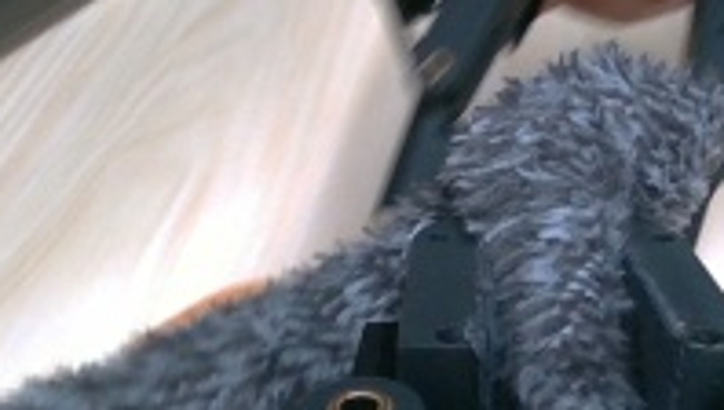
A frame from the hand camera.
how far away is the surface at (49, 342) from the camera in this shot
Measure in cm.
About 23.6 cm from the camera.
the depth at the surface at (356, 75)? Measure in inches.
Depth: 11.7 in.
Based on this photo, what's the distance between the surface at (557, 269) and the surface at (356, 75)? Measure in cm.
Around 21.9 cm, point to point.
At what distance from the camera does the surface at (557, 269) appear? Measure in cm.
Approximately 8.6 cm.
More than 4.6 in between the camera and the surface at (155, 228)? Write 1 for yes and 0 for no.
1
